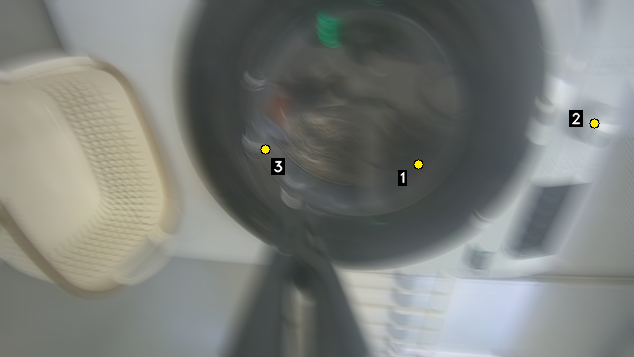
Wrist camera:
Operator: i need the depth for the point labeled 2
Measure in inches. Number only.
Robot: 11.8
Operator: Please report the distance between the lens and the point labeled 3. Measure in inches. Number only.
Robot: 16.6
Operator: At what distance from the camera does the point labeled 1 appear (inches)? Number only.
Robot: 15.5
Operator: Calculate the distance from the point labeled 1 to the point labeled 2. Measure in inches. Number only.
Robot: 7.9
